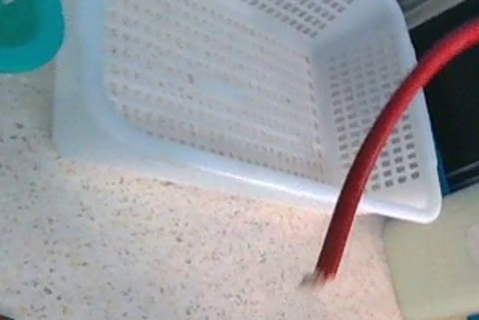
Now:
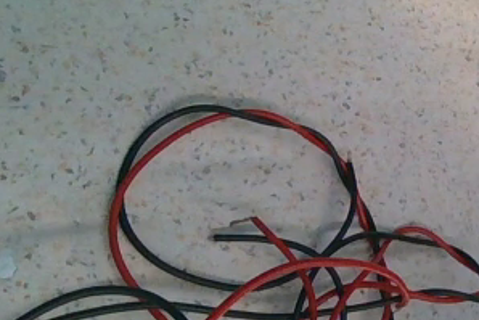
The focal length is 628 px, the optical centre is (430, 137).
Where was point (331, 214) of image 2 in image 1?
out of view
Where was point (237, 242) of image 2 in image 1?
out of view
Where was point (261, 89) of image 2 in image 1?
out of view
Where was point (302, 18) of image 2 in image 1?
[9, 214]
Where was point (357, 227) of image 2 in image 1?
out of view
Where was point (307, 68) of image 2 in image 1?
[9, 259]
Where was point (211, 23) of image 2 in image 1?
out of view
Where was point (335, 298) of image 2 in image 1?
out of view
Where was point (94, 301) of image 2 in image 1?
out of view
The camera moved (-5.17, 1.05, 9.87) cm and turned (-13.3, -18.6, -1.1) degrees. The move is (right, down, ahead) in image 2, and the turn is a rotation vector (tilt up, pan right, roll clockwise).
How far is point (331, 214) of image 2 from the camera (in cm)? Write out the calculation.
Same point in image 1: out of view, so can't triangulate
Depth by eye: about 31.3 cm
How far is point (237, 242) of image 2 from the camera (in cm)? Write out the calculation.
Same point in image 1: out of view, so can't triangulate
Depth by eye: about 28.0 cm
